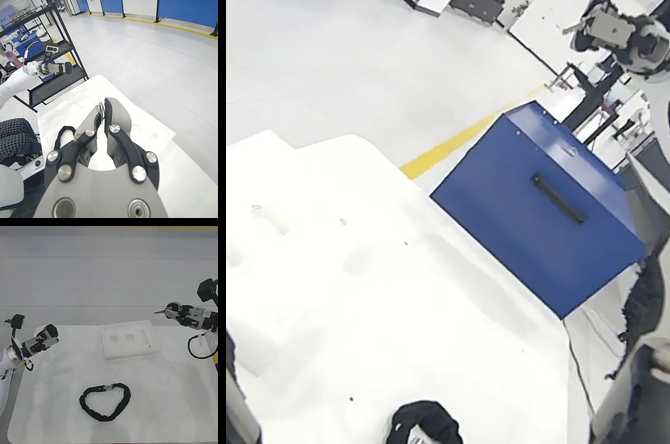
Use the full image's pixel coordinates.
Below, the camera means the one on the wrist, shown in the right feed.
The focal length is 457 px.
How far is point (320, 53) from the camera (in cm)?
292.5
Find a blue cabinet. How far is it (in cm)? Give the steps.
Position in the image: (546, 215)
Endpoints: (476, 142), (618, 275)
Span in pixels = √((618 - 476)² + (275 - 142)²) = 195 px
True span ≈ 39.9 cm
Depth = focal length · true span / span in pixels = 457 · 39.9 / 195 = 93.5 cm
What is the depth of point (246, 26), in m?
2.505
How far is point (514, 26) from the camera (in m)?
7.607
